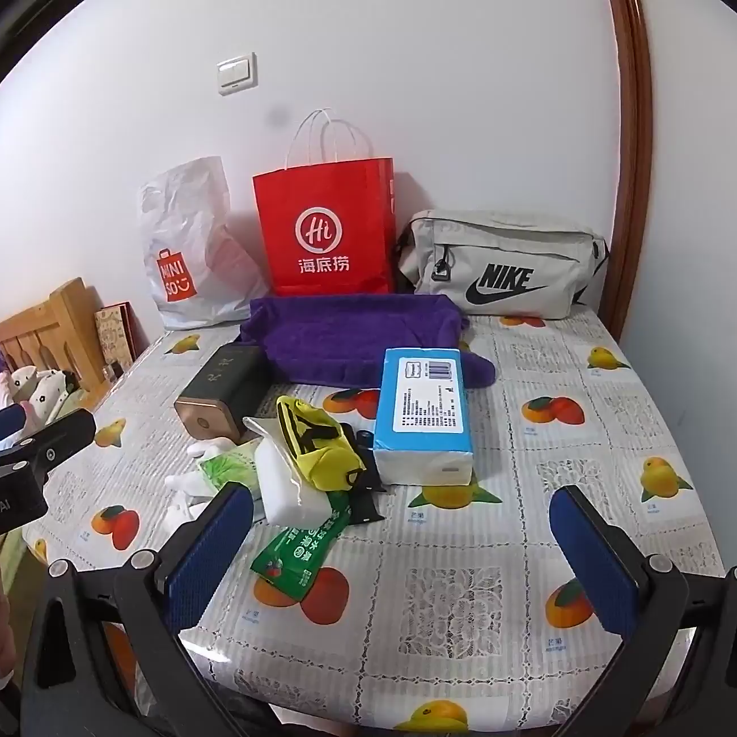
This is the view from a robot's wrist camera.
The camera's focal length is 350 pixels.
The blue tissue pack: which way does the green sachet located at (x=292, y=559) have to move to get there, right or left?

Right.

Measured from the camera's view, what's the offset of the yellow pouch located at (x=320, y=449) from the green sachet located at (x=292, y=559) in left/right, up/down and forward/back?

28 mm right, 98 mm up, 16 mm forward.

Is the blue tissue pack over 40 mm across? True or false?

True.

On the screen, to get to the purple towel located at (x=330, y=341), which vertical direction does the green sachet need to take?

Up.

